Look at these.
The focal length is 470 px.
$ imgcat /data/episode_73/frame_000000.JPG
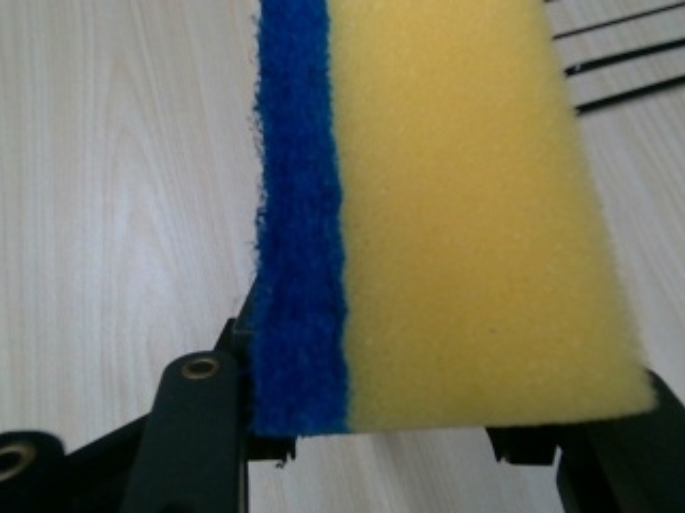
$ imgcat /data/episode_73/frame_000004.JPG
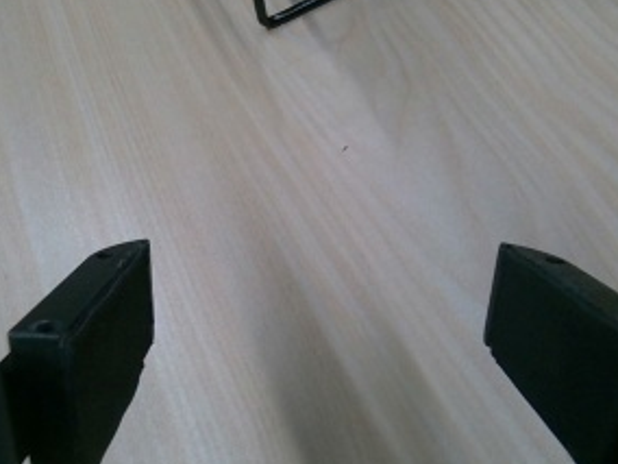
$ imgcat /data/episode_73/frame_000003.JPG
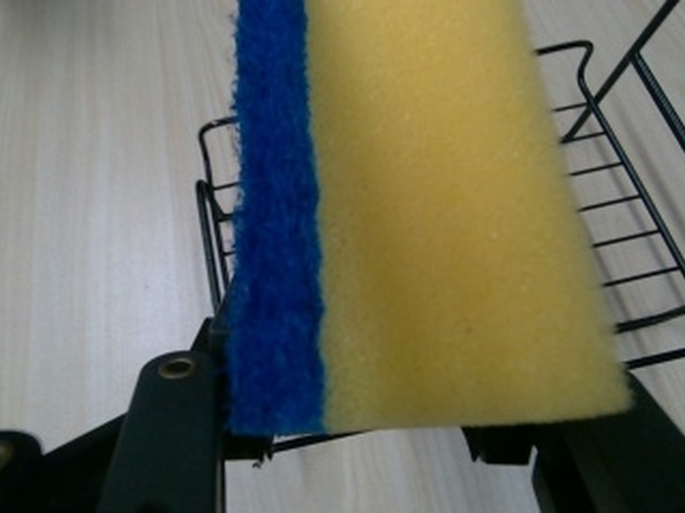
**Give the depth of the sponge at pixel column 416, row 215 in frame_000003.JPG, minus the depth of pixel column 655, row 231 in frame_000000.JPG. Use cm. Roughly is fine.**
-13 centimetres

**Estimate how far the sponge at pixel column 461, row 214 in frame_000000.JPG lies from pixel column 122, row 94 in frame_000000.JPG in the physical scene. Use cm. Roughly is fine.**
21 centimetres

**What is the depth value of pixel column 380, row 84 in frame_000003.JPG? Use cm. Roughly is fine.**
7 centimetres

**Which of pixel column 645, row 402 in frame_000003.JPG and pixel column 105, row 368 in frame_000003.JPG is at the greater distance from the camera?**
pixel column 105, row 368 in frame_000003.JPG

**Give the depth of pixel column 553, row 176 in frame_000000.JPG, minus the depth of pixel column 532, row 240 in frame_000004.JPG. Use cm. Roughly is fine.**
-9 centimetres

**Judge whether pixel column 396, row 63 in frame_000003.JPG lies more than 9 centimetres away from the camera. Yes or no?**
no

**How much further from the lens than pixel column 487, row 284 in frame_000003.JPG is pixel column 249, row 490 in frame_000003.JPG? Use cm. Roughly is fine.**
15 centimetres

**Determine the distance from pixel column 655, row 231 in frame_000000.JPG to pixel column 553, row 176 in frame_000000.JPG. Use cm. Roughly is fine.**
16 centimetres

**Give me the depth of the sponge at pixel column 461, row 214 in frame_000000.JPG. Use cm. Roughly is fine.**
6 centimetres

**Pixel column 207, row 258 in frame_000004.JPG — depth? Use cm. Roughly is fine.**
16 centimetres

